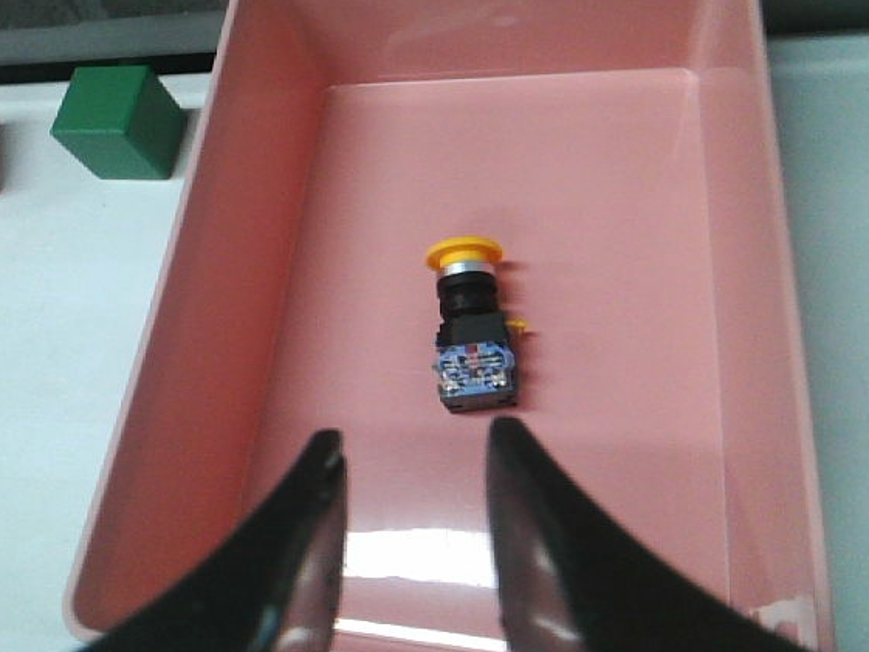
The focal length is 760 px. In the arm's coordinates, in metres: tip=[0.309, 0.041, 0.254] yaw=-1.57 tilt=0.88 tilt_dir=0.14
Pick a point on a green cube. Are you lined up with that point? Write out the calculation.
Green cube: pixel (116, 121)
Where the gripper would land if lowered vertically: (519, 620)
Gap right in the picture ~ -0.200 m
Gap up in the picture ~ 0.254 m
Picture right, in the arm's axes = (cos(yaw), sin(yaw)) = (cos(-1.57), sin(-1.57)) = (0.001, -1.000)
Picture up, in the arm's axes = (-sin(yaw), cos(yaw)) = (1.000, 0.001)
Move = gap right * picture right + gap up * picture up = -0.200 * (0.001, -1.000) + 0.254 * (1.000, 0.001) = (0.254, 0.200) m
Target = tip + move = (0.309, 0.041) + (0.254, 0.200) = (0.563, 0.241) m
Distance to move = sqrt(0.254**2 + 0.200**2) = 0.323 m
Lined up (within 0.02 m)? 0.323 >= 0.02, so no
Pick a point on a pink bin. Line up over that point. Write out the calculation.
Pink bin: pixel (547, 89)
Where the gripper would land if lowered vertically: (519, 620)
Gap right in the picture ~ 0.038 m
Gap up in the picture ~ 0.273 m
Picture right, in the arm's axes = (cos(yaw), sin(yaw)) = (cos(-1.57), sin(-1.57)) = (0.001, -1.000)
Picture up, in the arm's axes = (-sin(yaw), cos(yaw)) = (1.000, 0.001)
Move = gap right * picture right + gap up * picture up = 0.038 * (0.001, -1.000) + 0.273 * (1.000, 0.001) = (0.273, -0.038) m
Target = tip + move = (0.309, 0.041) + (0.273, -0.038) = (0.582, 0.003) m
Distance to move = sqrt(0.273**2 + (-0.038)**2) = 0.276 m
Lined up before moving (within 0.02 m)? 0.276 >= 0.02, so no
